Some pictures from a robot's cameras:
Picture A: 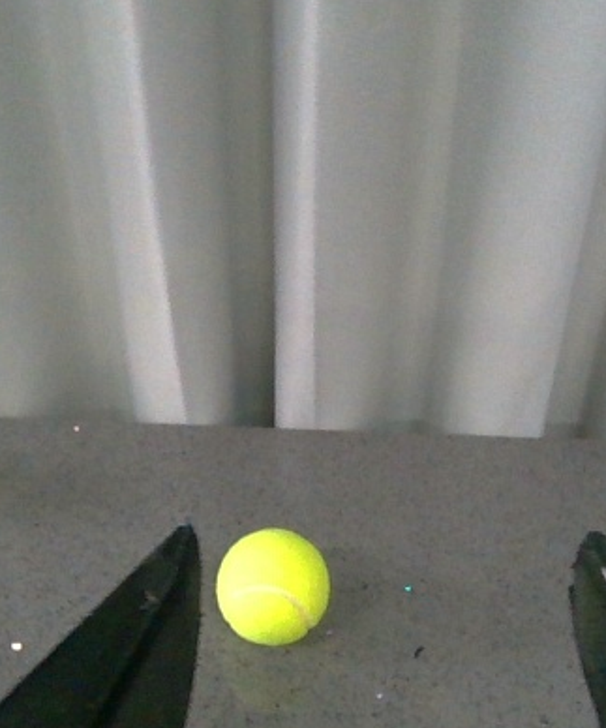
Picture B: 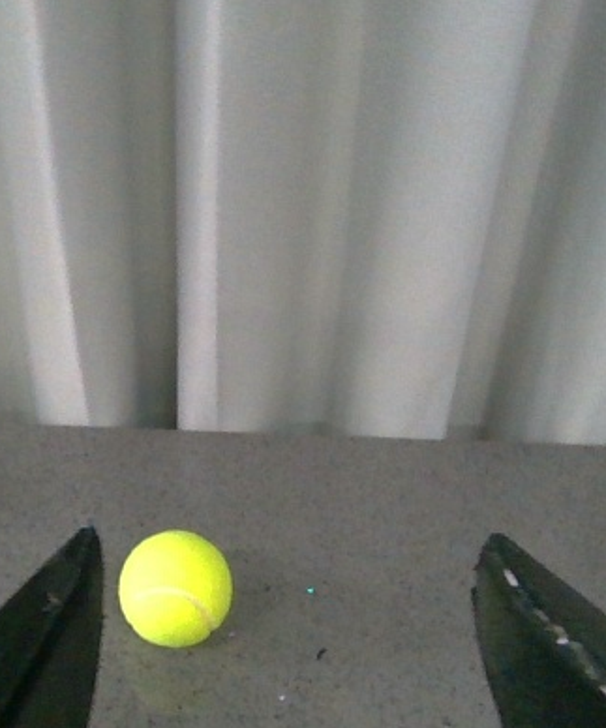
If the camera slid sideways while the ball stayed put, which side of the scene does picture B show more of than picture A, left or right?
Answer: right
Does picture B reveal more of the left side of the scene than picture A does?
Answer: no
